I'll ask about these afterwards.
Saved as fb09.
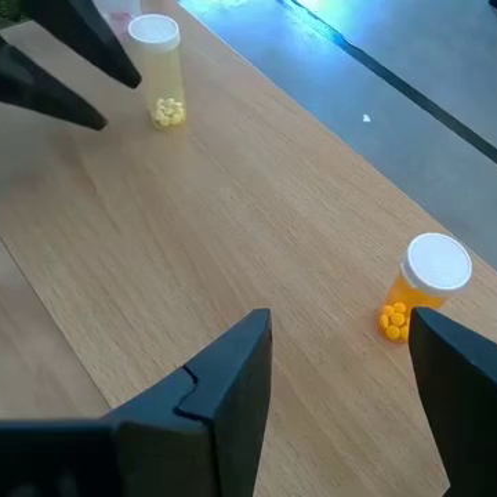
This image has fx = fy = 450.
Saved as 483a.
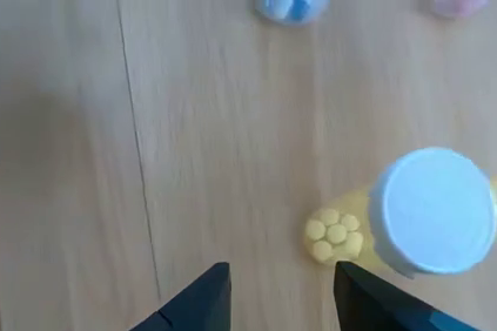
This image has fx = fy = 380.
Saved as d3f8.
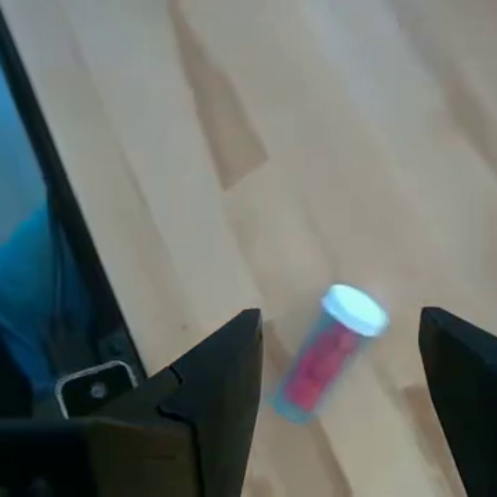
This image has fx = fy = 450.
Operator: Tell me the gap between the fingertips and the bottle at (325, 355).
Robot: about 9.2 cm
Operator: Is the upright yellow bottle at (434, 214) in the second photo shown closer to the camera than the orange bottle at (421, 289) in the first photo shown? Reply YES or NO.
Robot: YES
